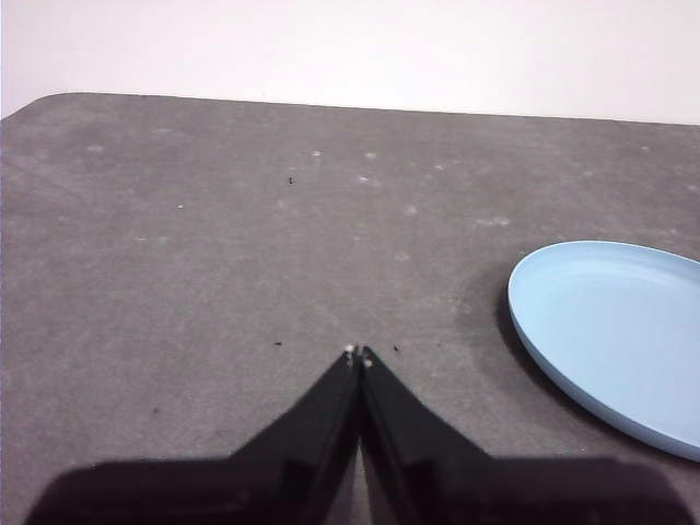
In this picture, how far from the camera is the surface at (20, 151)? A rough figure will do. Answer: about 515 mm
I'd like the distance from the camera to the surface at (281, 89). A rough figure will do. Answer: about 736 mm
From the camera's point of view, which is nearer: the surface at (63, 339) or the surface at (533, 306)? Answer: the surface at (63, 339)
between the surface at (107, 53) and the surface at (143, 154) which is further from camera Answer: the surface at (107, 53)
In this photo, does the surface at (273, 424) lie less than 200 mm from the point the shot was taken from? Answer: yep
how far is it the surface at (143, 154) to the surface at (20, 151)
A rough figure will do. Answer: about 121 mm
